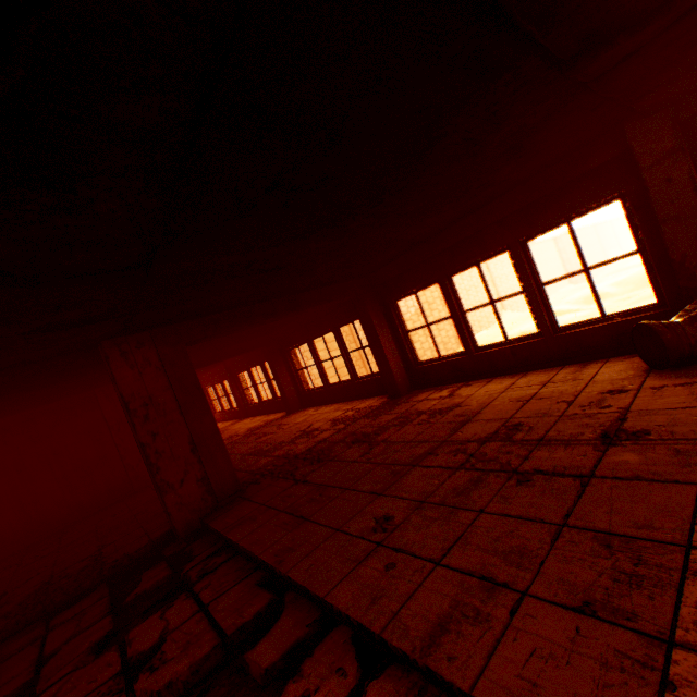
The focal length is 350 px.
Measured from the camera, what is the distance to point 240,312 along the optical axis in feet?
18.7

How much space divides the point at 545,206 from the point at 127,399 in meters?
6.21

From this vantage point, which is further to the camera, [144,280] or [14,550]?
[14,550]

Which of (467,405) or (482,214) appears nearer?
(467,405)

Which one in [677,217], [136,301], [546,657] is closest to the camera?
[546,657]

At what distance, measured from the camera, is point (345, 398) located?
31.7 feet

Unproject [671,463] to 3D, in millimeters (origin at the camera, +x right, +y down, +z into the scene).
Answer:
(2085, 742, 2250)

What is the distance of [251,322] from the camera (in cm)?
576

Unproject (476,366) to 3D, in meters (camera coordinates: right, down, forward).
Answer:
(2.36, 0.33, 6.42)

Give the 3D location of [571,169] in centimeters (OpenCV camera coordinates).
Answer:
(283, -228, 443)

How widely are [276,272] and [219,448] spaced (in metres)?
2.66

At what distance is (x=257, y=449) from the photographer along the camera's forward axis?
25.5ft

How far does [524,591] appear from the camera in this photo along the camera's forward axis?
175 cm

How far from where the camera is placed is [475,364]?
6.42 meters

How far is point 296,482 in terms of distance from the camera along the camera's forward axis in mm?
4613

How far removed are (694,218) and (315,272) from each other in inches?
177

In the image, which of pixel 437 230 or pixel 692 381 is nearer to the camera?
pixel 692 381

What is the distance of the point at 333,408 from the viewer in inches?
357

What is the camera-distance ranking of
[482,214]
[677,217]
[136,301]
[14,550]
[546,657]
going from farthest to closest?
[14,550] → [482,214] → [677,217] → [136,301] → [546,657]

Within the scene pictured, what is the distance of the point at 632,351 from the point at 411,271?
3719 mm

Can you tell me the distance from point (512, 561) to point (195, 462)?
4.20 metres

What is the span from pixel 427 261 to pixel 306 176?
177 inches

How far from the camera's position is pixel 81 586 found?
404 centimetres
